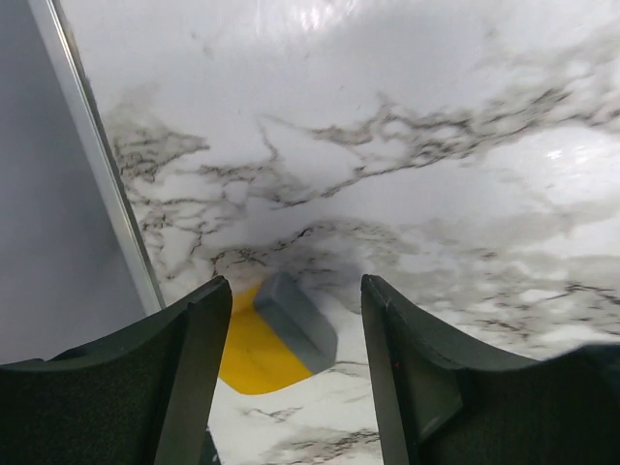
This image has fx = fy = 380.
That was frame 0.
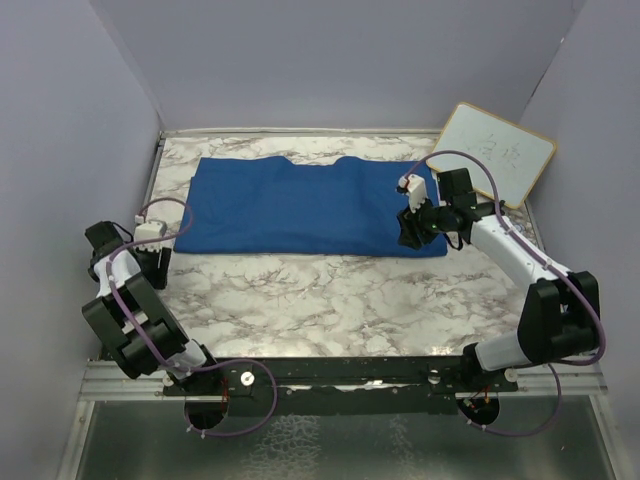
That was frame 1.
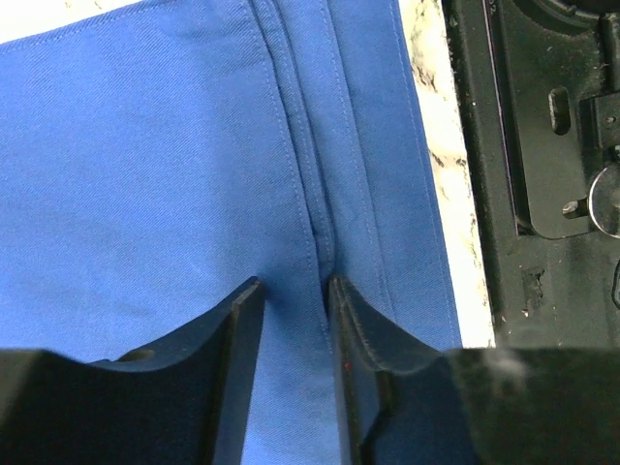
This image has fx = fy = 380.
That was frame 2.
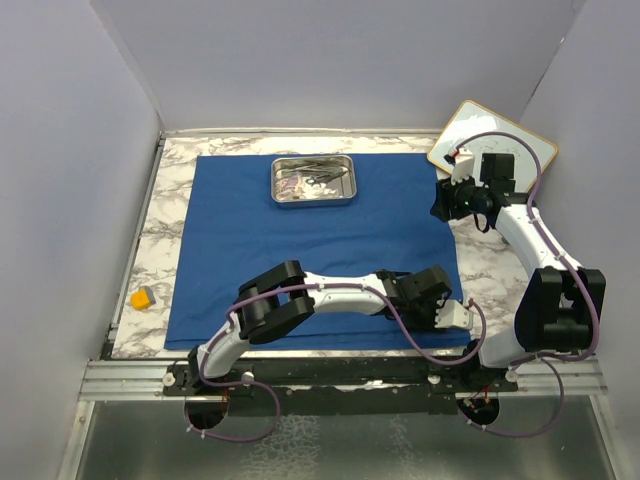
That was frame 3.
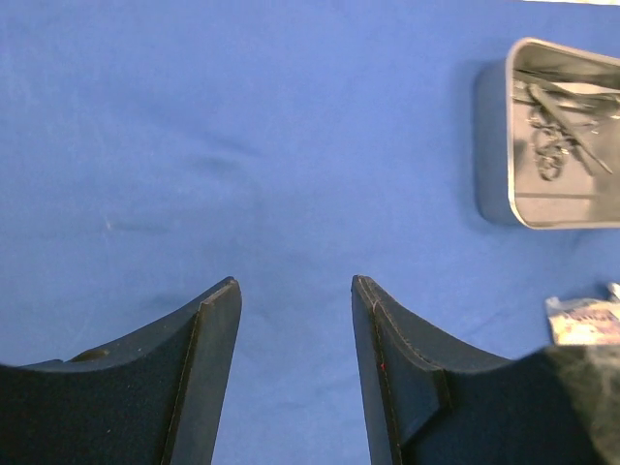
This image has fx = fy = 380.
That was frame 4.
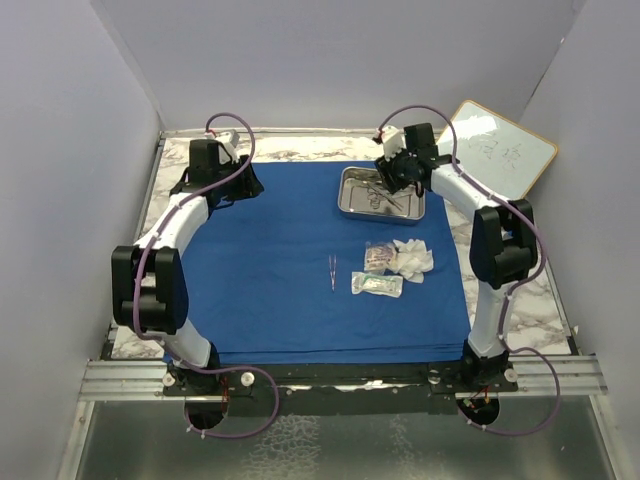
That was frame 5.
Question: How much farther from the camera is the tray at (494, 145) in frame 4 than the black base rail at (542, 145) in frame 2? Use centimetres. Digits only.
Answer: 18

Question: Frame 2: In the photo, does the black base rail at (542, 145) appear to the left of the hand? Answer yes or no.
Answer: no

